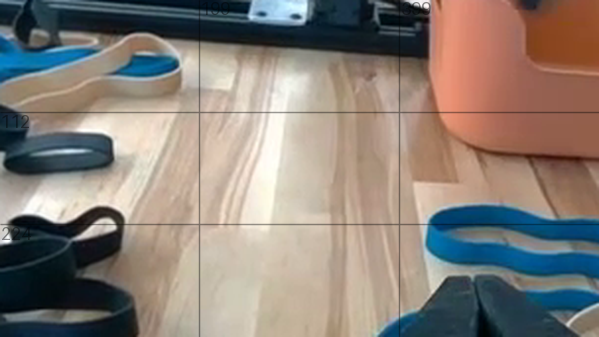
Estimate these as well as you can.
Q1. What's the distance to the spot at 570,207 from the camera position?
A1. 39.5 cm

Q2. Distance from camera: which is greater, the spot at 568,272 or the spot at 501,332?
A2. the spot at 568,272

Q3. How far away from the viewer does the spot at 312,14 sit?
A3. 58.6 cm

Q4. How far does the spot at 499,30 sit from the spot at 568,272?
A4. 15.5 cm

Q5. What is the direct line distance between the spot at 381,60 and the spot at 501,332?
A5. 51.6 cm

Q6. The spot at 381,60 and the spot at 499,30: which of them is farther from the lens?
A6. the spot at 381,60

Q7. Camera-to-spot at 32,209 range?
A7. 38.7 cm

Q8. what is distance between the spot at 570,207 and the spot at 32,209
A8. 32.3 cm

